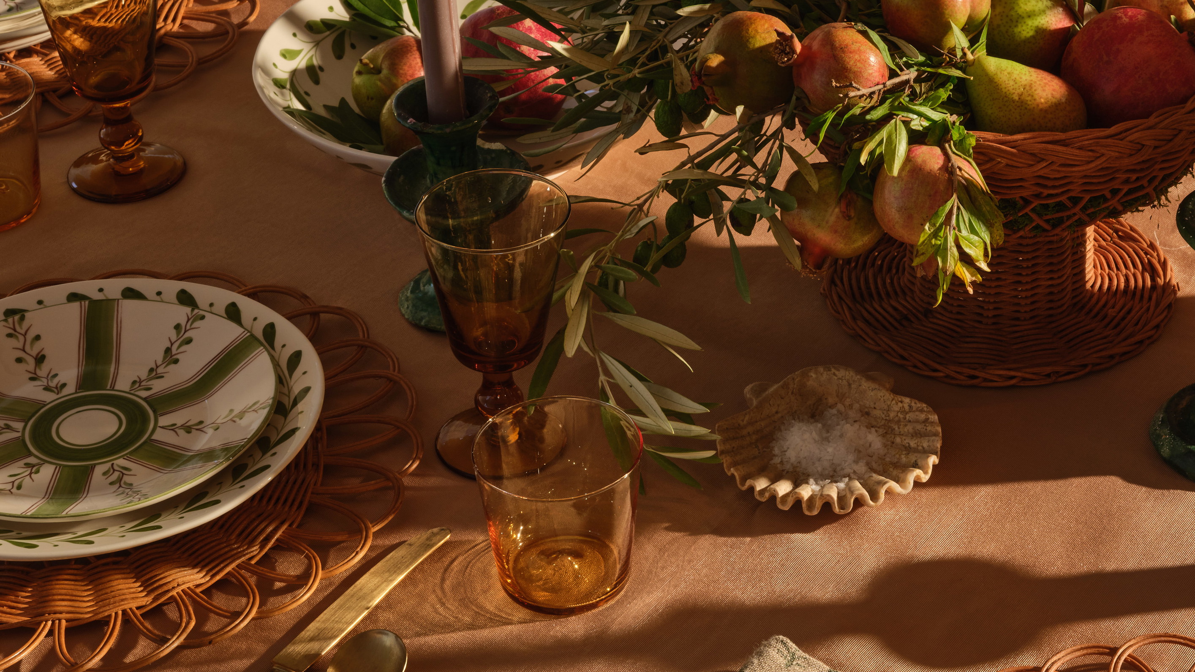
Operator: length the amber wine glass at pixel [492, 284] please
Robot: 0.6 feet
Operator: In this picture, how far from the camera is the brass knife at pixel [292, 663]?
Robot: 4.1 feet
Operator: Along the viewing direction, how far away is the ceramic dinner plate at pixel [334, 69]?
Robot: 5.4 feet
